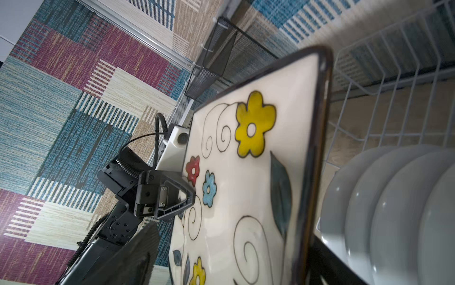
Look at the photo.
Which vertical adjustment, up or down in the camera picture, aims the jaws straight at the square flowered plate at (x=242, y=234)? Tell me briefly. Move down in the image.
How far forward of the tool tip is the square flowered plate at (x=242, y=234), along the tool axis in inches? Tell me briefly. Roughly 0.7 in.
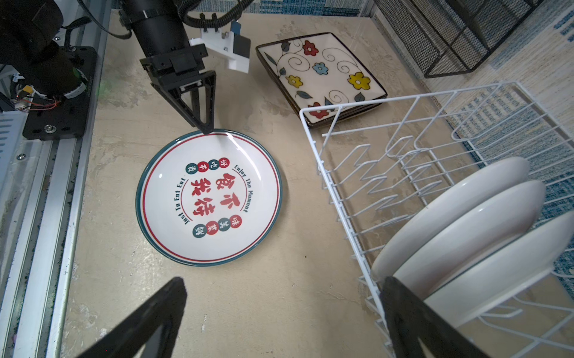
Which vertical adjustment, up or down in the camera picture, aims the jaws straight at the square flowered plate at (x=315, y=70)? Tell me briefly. Move up in the image.
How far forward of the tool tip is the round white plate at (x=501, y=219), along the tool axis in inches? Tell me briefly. Roughly 2.9 in.
